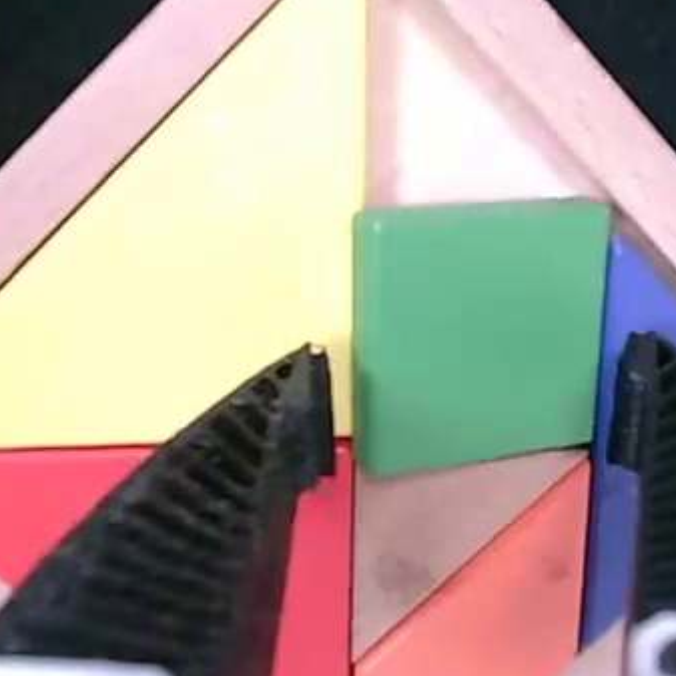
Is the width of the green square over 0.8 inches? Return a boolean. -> True
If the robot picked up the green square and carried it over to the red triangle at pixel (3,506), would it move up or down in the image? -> Down
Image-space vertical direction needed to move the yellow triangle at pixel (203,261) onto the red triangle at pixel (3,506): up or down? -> Down
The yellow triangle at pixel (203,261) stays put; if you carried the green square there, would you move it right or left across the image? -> Left
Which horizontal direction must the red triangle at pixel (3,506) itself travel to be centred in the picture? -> Right
